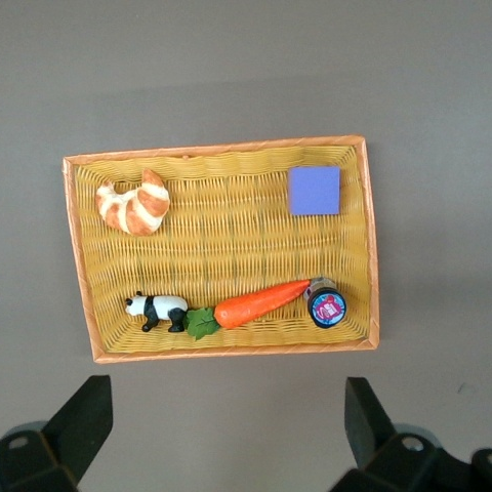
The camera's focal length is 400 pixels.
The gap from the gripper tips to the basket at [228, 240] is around 43.0 cm.
